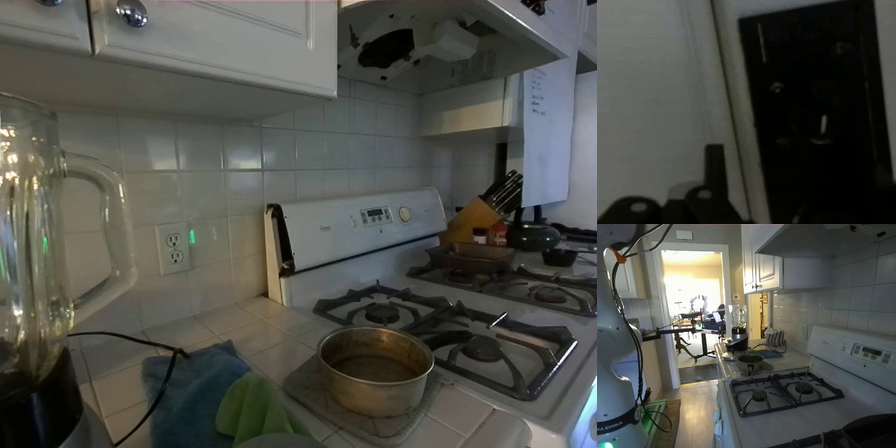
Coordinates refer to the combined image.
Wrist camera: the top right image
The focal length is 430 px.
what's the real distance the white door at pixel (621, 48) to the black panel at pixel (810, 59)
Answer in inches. 2.7 in.
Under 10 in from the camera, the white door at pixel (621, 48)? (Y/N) Y.
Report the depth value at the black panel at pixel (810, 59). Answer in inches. 6.4 in.
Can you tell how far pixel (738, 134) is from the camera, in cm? 17.3 cm.
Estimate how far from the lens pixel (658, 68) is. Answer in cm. 16.1 cm.
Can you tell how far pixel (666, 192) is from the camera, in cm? 16.8 cm.
